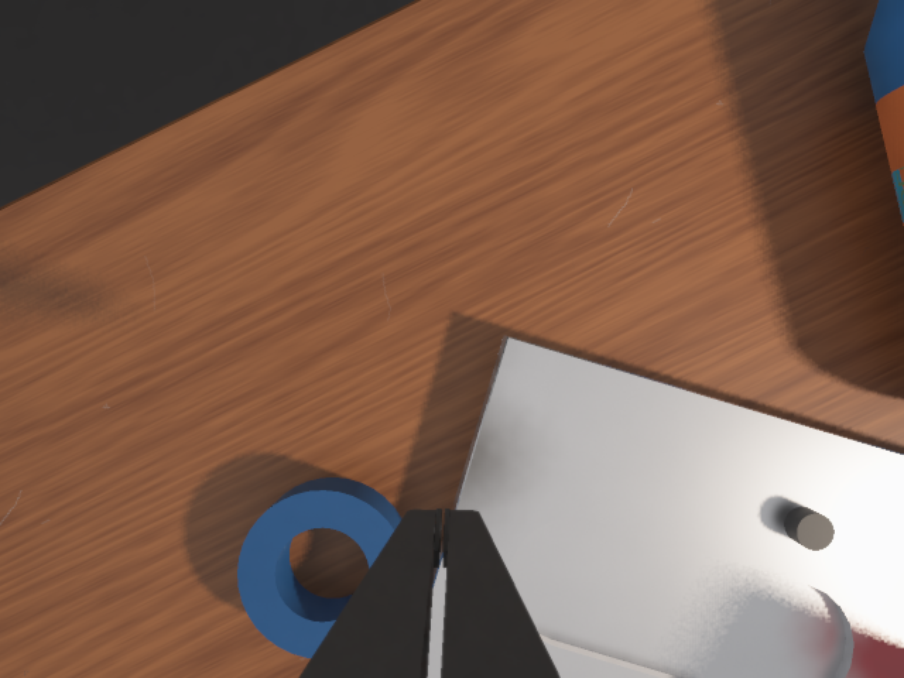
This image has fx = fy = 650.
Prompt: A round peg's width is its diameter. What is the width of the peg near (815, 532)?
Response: About 12mm

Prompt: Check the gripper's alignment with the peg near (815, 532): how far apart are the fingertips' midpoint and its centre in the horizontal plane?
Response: About 123mm

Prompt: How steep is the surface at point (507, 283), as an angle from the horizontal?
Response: About 0°

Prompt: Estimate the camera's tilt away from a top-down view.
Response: About 1°

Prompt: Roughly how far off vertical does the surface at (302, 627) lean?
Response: About 89°

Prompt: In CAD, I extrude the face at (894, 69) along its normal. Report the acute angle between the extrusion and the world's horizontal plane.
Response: About 1°

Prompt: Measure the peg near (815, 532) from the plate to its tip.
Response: About 8mm

